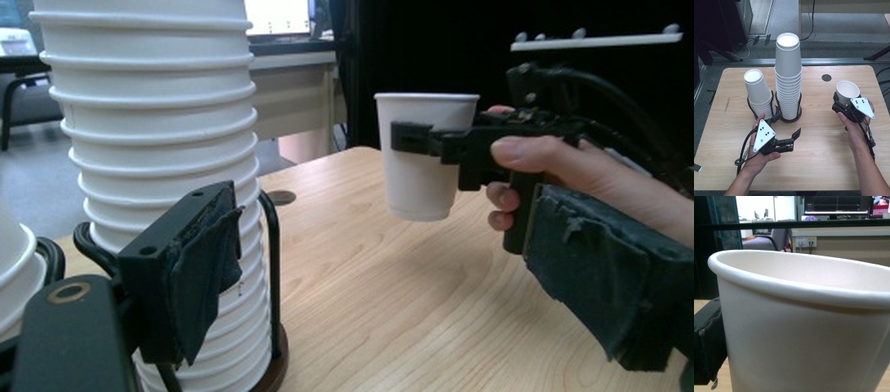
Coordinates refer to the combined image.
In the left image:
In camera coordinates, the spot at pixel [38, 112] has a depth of 111.4 inches.
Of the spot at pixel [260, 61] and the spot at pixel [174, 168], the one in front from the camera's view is the spot at pixel [174, 168].
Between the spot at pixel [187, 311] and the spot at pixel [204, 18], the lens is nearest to the spot at pixel [187, 311].
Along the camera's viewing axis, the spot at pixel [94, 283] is 2.5 inches out.
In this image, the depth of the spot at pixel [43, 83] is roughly 117.1 inches.
